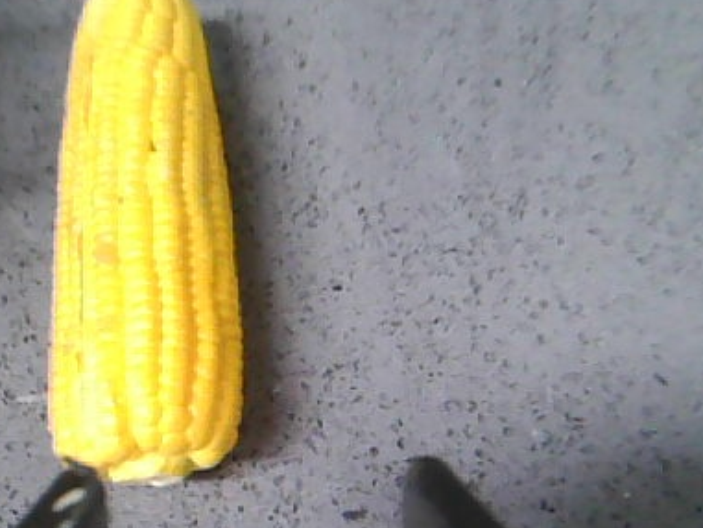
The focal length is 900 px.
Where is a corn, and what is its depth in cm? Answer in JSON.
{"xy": [146, 346], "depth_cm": 22.1}
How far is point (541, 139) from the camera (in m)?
0.279
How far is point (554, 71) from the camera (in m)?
0.288
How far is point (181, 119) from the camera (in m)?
0.255
